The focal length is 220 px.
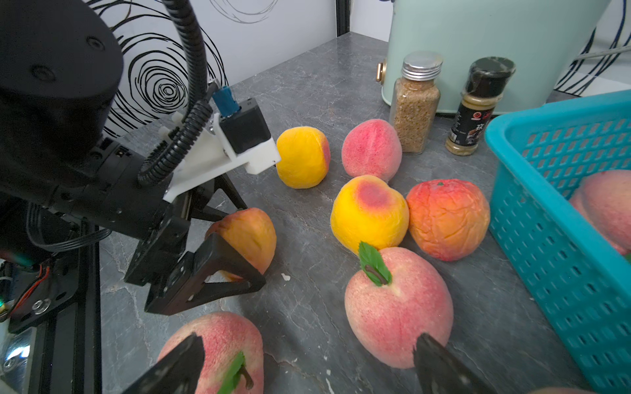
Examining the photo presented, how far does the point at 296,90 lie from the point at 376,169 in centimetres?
32.2

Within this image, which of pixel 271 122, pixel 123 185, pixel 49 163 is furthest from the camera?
pixel 271 122

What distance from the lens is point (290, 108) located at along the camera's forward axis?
450 mm

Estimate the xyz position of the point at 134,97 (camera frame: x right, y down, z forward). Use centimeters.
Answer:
(-40.8, -21.6, 51.4)

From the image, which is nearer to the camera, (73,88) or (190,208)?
(73,88)

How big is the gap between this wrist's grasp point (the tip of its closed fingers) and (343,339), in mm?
130

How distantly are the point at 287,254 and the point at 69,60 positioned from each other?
216 millimetres

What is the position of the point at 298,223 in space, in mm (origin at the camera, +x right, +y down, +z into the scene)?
(-13, 33, 281)

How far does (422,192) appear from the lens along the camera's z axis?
8.26 inches

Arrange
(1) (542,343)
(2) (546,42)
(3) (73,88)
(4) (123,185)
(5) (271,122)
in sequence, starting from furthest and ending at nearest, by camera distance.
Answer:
(5) (271,122), (2) (546,42), (1) (542,343), (4) (123,185), (3) (73,88)

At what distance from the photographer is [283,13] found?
59.2 cm

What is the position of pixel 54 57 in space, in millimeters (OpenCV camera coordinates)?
(-100, -51, 86)

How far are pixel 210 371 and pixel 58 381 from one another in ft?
0.66

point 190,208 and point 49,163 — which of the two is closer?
point 49,163

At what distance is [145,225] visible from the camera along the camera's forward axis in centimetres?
16.0

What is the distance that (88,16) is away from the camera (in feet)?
0.33

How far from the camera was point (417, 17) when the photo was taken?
281 mm

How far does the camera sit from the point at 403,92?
0.27 meters

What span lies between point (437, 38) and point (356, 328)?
0.34m

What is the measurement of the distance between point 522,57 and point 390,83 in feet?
0.52

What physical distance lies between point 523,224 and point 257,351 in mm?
235

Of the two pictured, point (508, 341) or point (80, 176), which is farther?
point (508, 341)

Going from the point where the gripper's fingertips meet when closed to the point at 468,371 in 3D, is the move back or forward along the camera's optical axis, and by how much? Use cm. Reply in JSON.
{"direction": "back", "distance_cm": 2.7}

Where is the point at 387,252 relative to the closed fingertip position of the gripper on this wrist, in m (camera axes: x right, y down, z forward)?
(0.065, -0.007, 0.087)

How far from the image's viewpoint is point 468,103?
26.4 cm

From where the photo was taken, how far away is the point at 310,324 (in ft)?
0.69

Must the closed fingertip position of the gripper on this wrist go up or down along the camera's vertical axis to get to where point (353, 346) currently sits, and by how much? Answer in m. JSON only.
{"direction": "down", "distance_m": 0.074}
